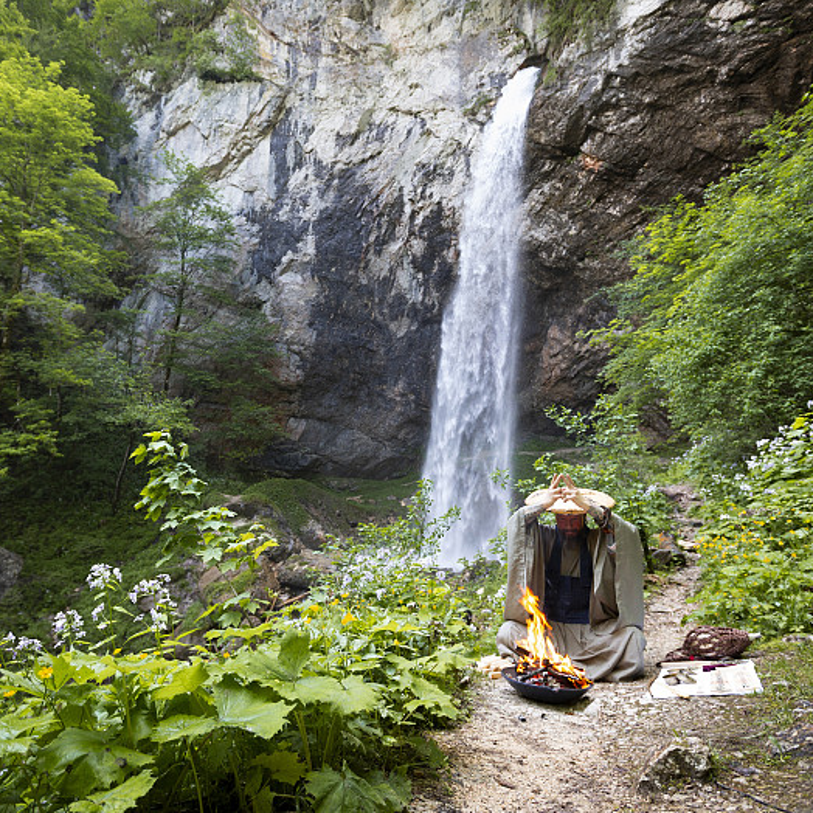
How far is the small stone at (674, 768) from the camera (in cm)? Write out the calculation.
Opposite edges: (638, 775), (710, 756)
True size ≈ 26.6 cm
Apparent size = sqrt((710 - 638)^2 + (775 - 756)^2) = 74 px
Focal length ≈ 490 px
Distance = focal length * true size / apparent size = 490 * 26.6 / 74 = 176.1 cm
